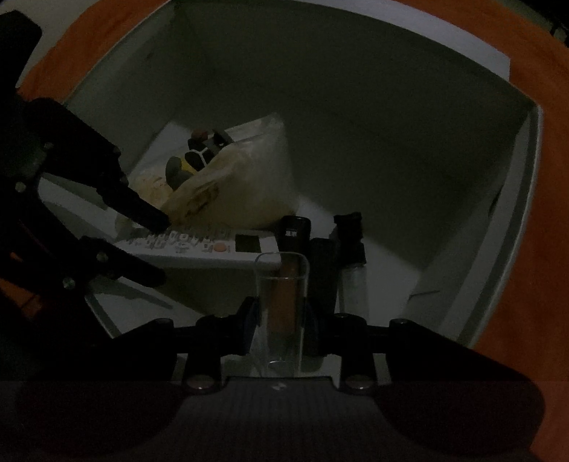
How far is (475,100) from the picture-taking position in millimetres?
123

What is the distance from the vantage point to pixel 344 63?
0.173m

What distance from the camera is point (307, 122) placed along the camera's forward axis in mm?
242

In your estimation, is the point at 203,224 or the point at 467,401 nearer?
the point at 467,401

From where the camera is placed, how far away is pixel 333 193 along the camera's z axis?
220 millimetres

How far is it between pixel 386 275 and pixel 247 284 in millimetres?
110

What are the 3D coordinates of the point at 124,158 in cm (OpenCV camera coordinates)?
(-17.1, -8.0, 24.6)

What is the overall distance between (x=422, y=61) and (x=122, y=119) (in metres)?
0.262

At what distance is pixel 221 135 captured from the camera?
7.17 inches

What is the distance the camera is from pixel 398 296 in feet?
0.629

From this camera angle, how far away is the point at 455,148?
0.564 feet

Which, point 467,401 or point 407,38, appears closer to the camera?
point 467,401

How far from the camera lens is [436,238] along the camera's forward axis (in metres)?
0.193

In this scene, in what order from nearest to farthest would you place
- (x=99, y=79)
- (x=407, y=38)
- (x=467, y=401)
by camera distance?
1. (x=467, y=401)
2. (x=407, y=38)
3. (x=99, y=79)

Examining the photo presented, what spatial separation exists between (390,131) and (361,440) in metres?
0.227

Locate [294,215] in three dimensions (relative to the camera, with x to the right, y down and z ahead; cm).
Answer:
(0.8, -1.2, 21.7)

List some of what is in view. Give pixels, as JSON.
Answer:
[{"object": "orange tabletop", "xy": [544, 103]}, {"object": "clear glass tumbler", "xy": [280, 304]}]

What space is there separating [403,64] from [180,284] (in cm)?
24.1
